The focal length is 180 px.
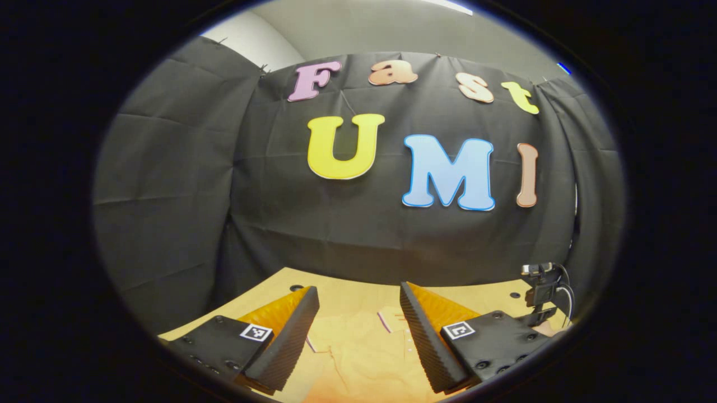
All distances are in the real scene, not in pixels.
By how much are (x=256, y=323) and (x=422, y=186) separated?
27.16 inches

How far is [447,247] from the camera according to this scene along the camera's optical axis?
2.109ft

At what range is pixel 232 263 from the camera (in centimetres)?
90.1

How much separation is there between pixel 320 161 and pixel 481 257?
86.4 centimetres

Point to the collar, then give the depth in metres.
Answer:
(389, 319), 0.440 metres

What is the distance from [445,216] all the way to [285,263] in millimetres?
782

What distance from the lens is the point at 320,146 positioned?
767 millimetres

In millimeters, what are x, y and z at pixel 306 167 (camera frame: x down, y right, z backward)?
(-193, -238, -780)

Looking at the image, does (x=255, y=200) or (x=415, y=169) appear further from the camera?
(x=255, y=200)

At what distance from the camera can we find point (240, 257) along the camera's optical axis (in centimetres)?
88.2

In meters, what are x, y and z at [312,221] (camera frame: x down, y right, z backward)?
(0.087, -0.206, -0.774)

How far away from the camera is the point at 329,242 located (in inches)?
29.69

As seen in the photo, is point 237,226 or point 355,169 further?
point 237,226

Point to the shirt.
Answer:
(358, 350)

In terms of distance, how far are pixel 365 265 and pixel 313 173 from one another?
19.84 inches

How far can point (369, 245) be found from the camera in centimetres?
71.3

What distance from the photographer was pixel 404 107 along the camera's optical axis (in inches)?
26.79

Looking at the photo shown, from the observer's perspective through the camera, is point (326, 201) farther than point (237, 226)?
No

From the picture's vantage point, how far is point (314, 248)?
0.771 m
